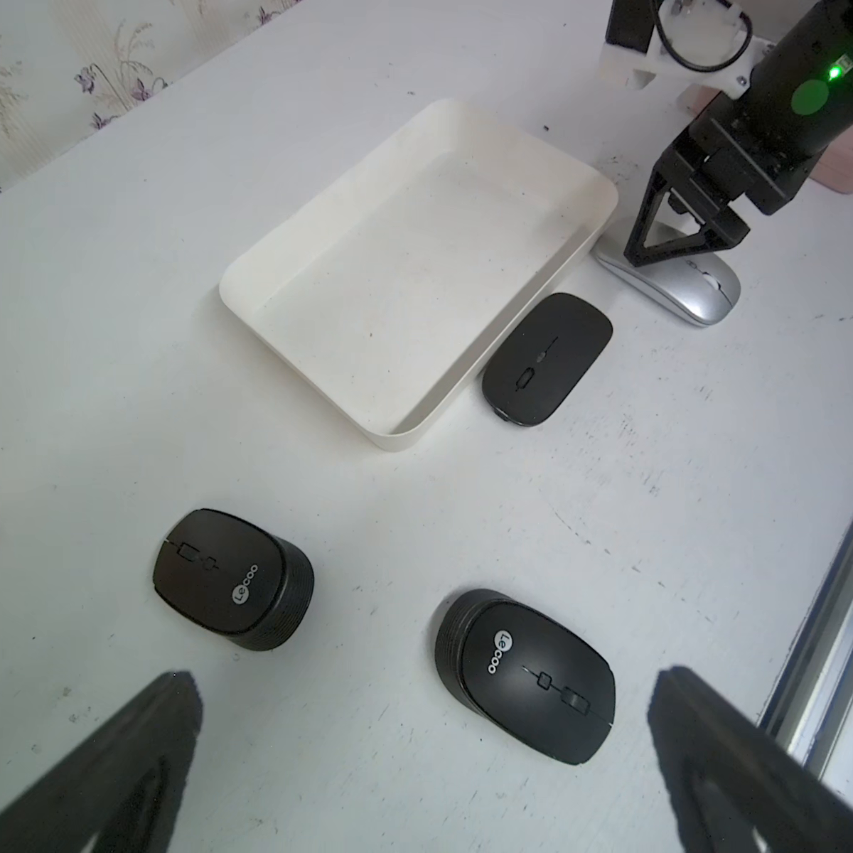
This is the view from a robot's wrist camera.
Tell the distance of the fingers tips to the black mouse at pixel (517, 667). 6.8 inches
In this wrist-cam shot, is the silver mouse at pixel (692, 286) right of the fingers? yes
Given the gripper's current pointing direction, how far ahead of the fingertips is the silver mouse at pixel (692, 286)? 12.0 inches
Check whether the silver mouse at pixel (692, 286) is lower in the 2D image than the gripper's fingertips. no
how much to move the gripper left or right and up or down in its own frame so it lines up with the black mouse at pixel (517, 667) right by 1.8 inches / down by 5.1 inches
